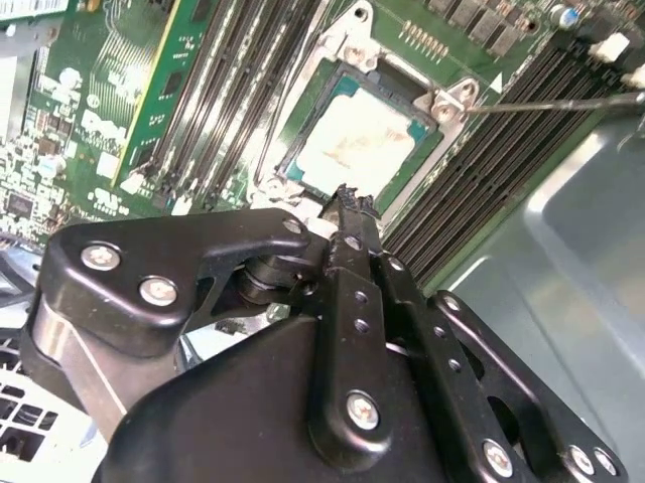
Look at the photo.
Judging from the image, how far is the spot at (513, 37) from the spot at (397, 418)? Measure in inches. Just the number.
6
how far away is the spot at (397, 418) from the camera in this shot
Measure in inches. Just the number.
3
How far away does the spot at (548, 376) sit from the point where this was shot? Measure in inches. Just the number.
6
Could you figure out which of the spot at (356, 219) and the spot at (445, 263) is farther away?
spot at (445, 263)
please estimate depth for the spot at (513, 37)
Measure in inches. Just the number.
6
How much distance separates the camera from the spot at (641, 144)? Measure in inches. Just the number.
6
How far away from the viewer does the spot at (330, 108) sit? Measure in inches. Just the number.
7
